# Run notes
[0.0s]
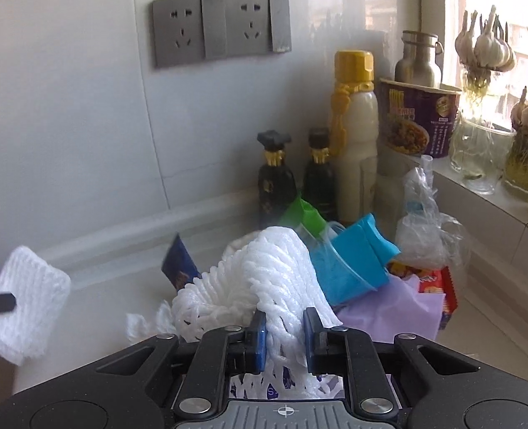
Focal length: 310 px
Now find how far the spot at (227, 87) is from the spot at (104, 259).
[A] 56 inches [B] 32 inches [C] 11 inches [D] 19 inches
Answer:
C
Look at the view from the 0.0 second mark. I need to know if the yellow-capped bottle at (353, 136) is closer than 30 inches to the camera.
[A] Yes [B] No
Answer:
A
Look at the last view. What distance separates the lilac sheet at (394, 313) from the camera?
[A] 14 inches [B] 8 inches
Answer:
B
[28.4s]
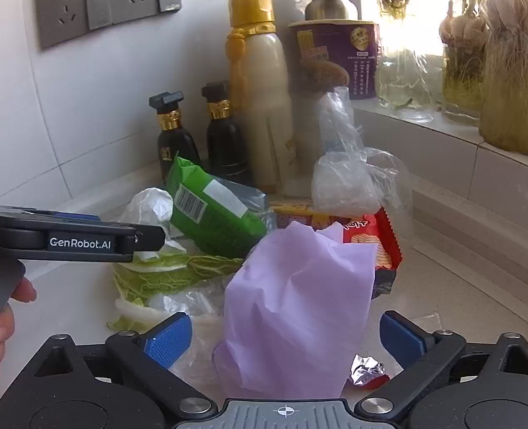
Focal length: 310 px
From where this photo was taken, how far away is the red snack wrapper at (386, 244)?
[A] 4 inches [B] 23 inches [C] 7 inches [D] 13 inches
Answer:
C
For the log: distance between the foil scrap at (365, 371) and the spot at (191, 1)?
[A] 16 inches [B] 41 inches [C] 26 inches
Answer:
A
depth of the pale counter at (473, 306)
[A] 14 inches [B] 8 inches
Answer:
B
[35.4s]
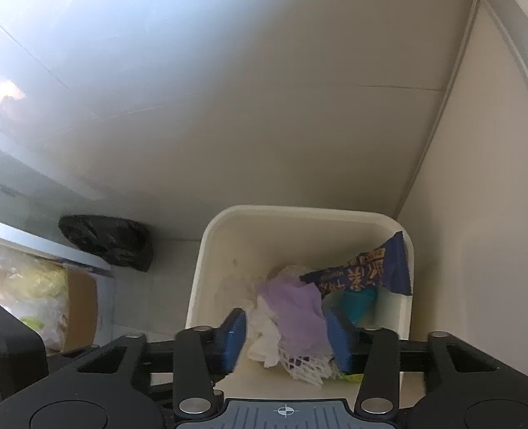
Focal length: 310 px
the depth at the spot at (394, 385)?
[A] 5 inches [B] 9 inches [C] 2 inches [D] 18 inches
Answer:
C
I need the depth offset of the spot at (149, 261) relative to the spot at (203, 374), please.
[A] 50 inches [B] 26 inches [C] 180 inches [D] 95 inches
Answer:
B
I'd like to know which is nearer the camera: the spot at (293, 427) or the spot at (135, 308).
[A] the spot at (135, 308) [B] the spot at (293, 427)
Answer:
B
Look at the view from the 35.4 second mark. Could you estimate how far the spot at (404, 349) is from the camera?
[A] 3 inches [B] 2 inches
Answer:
A
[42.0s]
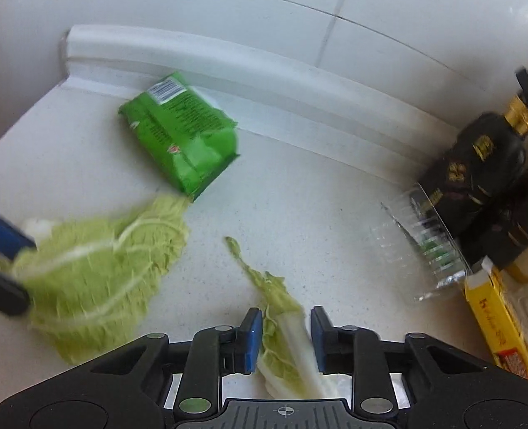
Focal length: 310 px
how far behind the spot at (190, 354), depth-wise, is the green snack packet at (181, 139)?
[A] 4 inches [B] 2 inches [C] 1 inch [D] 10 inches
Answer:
A
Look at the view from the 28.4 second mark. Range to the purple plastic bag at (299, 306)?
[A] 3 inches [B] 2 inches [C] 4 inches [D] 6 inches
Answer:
D
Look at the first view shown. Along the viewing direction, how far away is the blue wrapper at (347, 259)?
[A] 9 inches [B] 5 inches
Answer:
A
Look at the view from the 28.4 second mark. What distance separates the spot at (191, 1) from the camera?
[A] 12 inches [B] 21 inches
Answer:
A
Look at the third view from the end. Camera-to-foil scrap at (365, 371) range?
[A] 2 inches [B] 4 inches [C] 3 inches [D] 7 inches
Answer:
D
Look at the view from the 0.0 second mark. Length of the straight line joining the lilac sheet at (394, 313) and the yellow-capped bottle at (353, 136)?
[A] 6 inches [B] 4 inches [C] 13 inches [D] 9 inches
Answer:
D
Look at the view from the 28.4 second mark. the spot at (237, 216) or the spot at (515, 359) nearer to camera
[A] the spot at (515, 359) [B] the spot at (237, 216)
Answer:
A
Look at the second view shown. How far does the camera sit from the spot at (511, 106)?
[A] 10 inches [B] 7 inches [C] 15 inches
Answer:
B
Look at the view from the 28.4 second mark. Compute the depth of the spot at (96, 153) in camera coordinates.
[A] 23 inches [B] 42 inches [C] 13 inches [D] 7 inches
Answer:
C
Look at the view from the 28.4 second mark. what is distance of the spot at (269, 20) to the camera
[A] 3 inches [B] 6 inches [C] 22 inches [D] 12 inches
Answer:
D
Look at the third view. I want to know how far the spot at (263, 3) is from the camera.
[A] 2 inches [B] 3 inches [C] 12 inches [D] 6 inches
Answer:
D
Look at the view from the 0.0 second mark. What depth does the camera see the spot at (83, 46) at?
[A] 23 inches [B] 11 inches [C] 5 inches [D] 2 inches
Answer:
B
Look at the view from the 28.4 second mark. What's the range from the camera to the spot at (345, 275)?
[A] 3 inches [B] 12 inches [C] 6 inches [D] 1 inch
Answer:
C
